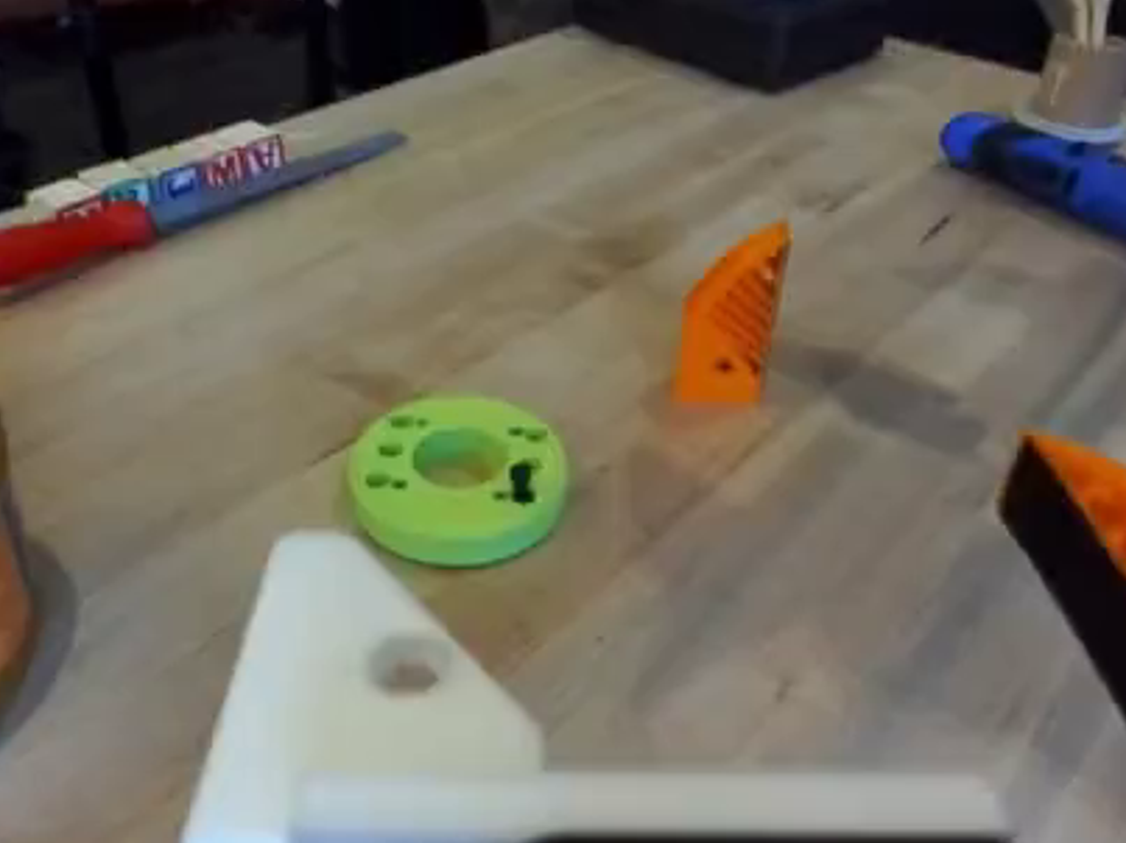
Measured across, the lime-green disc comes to 8.6 cm.
